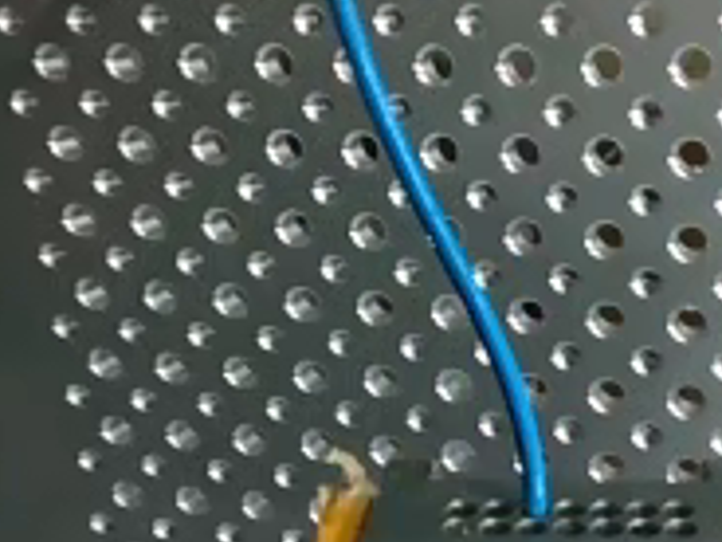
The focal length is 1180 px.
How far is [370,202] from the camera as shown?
0.298 metres

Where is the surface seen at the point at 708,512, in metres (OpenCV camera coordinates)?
(0.035, 0.024, 0.115)

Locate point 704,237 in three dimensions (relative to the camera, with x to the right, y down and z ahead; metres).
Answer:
(0.081, -0.008, 0.273)

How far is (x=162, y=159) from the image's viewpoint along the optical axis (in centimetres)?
31.6

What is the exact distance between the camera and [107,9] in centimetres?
31.0

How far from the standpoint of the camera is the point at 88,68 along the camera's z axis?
31.6 centimetres

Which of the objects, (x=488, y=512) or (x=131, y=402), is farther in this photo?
(x=131, y=402)

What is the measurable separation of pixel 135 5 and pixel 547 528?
8.76 inches

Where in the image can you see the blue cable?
[441, 241]

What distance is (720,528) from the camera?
0.366 feet

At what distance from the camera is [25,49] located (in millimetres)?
321

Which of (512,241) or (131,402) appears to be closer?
(512,241)

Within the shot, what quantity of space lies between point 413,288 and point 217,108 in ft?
0.214

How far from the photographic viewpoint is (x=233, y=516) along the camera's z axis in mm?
341

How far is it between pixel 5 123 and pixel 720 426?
0.199m

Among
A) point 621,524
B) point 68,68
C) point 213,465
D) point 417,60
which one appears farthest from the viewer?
point 213,465

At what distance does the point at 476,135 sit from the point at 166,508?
14.6 centimetres

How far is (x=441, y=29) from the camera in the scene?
11.00 inches
